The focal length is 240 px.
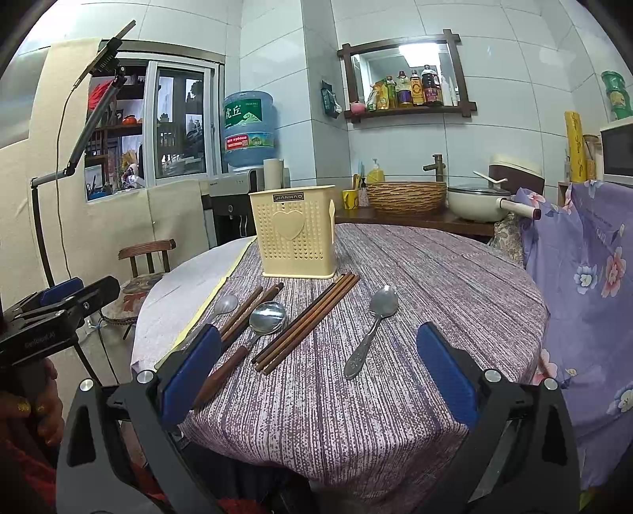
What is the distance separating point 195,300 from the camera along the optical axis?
0.361 meters

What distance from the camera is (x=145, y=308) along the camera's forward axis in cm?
32.9

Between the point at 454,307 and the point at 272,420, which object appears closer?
the point at 272,420

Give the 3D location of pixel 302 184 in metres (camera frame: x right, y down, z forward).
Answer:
(-0.073, -0.355, 1.175)

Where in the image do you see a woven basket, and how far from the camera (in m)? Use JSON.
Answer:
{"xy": [408, 196], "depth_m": 0.905}

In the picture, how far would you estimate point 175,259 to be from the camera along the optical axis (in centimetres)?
103.6

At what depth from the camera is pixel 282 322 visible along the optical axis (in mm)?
276

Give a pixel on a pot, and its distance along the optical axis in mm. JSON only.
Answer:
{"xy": [481, 202], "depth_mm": 714}

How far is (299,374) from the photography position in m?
0.204

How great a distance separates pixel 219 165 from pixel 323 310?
1.218 metres

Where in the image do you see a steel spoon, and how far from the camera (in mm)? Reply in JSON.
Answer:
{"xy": [372, 328], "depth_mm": 261}

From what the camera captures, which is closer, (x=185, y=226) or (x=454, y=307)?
(x=454, y=307)

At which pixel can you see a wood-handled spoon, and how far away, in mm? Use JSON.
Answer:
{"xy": [258, 332], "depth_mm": 268}

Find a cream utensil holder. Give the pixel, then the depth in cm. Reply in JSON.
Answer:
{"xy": [295, 237], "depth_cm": 40.5}

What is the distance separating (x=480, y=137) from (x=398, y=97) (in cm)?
49.0

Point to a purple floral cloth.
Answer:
[586, 269]

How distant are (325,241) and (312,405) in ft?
0.891

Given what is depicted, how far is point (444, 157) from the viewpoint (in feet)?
3.652

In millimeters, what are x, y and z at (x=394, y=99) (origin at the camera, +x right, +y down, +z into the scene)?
(421, -851, 1086)

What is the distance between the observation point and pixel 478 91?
0.871m

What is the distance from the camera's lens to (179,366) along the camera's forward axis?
7.1cm

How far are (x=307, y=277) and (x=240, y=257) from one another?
0.715 ft
